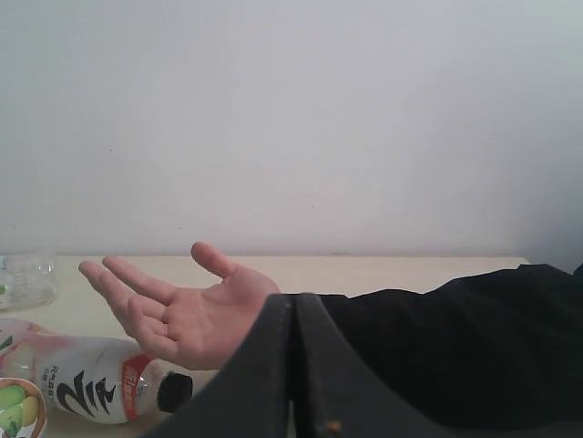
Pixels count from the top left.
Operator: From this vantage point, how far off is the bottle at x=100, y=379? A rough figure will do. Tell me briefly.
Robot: The bottle at x=100, y=379 sits about 37 cm away.
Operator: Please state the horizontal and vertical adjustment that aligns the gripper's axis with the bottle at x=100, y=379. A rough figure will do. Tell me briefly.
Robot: That's 15 cm to the left and 19 cm down.
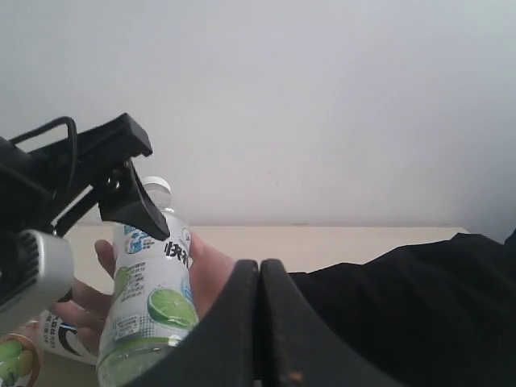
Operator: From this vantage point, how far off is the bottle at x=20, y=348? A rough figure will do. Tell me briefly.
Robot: The bottle at x=20, y=348 sits about 34 cm away.
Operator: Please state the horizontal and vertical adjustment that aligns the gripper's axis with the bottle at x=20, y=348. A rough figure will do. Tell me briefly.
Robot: That's 20 cm to the left and 18 cm down.
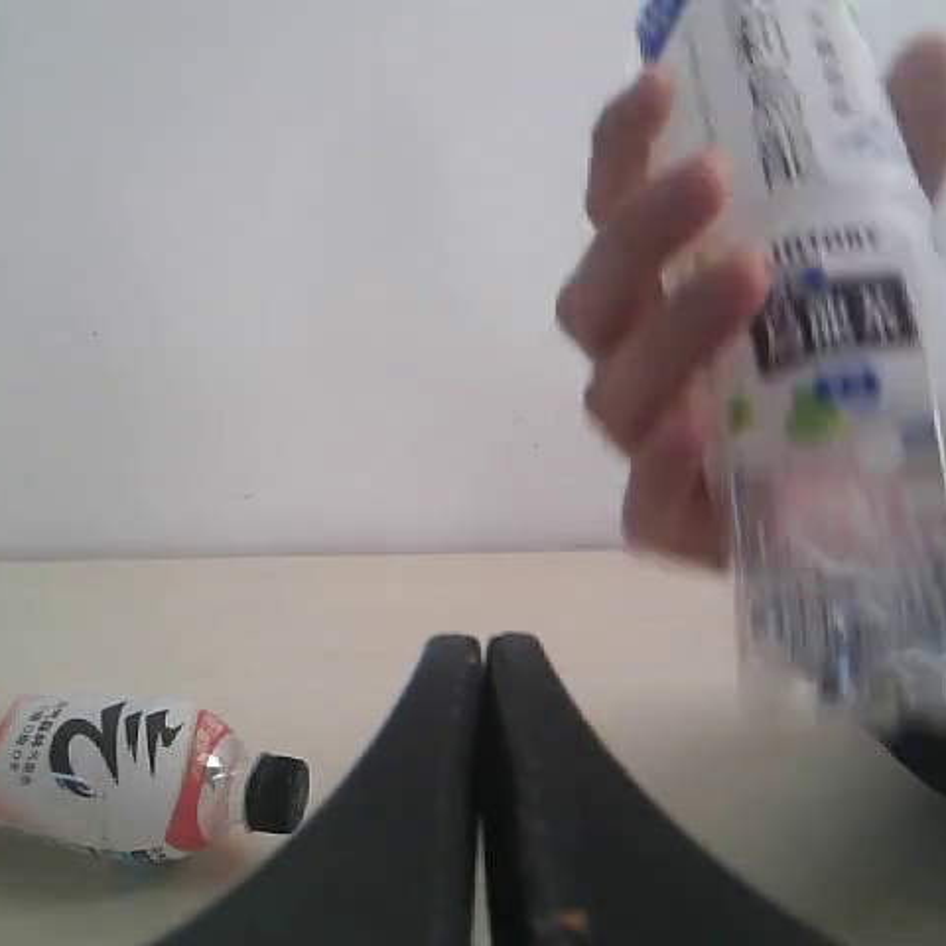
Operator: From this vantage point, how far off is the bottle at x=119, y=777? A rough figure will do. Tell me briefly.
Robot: The bottle at x=119, y=777 sits about 40 cm away.
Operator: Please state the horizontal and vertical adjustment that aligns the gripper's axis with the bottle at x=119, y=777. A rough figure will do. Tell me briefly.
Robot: That's 14 cm to the left and 19 cm down.
